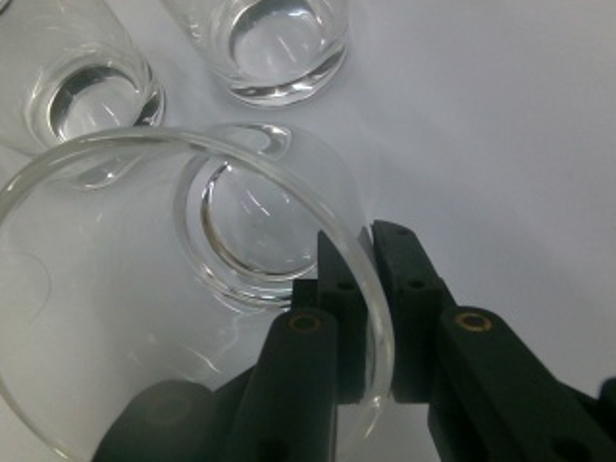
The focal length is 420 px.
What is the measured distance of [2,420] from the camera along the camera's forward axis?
0.557 ft

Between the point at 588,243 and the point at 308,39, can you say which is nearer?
the point at 588,243

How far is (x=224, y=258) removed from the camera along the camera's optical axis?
0.493 ft

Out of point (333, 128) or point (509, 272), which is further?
point (333, 128)

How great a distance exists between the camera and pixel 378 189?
0.553 ft

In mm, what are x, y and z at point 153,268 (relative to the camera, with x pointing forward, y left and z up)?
(151, 55, -13)

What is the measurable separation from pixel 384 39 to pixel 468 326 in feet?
0.51

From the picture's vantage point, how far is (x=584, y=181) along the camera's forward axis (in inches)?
6.10

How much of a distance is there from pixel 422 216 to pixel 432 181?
0.049 feet

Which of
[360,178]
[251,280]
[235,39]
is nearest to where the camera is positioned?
[251,280]

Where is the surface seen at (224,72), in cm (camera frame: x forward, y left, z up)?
(18.5, 3.7, 7.0)

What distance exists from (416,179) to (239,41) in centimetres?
10.4

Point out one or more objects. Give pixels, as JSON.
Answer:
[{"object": "clear drinking glass", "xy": [176, 289]}]

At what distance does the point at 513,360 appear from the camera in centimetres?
6.0

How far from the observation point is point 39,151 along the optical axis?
0.20m

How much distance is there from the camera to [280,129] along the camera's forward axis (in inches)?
7.23

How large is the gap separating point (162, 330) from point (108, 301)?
2.2cm

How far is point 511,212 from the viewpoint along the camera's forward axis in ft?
0.51
